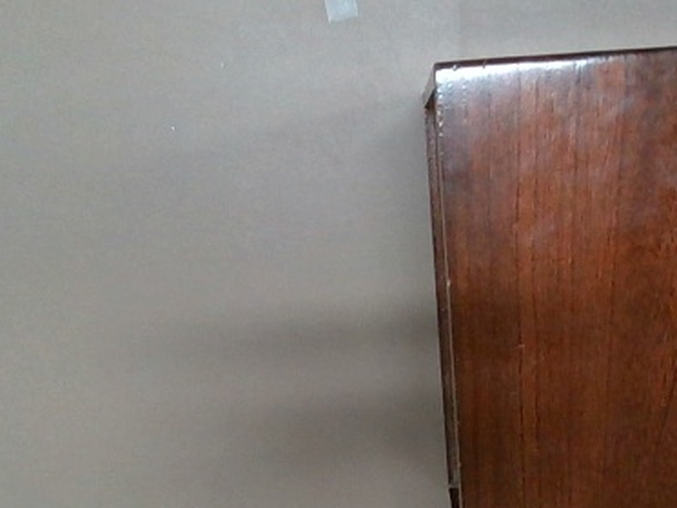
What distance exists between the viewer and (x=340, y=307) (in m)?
0.59

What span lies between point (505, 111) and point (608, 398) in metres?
0.17

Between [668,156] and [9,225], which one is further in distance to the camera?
[9,225]

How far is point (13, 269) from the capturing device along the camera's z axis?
0.61m

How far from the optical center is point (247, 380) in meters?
0.61

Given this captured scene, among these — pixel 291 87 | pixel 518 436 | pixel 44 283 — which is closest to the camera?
pixel 518 436

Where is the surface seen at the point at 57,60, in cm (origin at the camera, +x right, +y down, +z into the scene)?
(-21.9, -15.1, 58.1)

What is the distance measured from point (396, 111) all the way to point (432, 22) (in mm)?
73

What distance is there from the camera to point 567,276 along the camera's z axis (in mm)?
365

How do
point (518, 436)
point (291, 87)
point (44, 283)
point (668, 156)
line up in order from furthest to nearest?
point (44, 283)
point (291, 87)
point (518, 436)
point (668, 156)

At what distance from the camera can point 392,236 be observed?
22.84 inches

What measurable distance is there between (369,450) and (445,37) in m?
0.35

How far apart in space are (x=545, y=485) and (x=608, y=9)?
1.215 ft

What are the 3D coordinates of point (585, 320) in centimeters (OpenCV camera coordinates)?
(13.3, 3.6, 36.7)

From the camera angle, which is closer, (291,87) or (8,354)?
(291,87)

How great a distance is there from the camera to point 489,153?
1.177 ft

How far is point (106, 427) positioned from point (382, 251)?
0.29m

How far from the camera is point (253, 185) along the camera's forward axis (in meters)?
0.58

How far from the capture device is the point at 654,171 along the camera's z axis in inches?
13.91

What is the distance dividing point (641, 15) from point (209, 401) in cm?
47.4

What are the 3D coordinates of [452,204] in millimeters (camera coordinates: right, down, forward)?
(60, -26, 364)

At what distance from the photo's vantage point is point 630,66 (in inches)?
13.67

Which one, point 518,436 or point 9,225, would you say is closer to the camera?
point 518,436
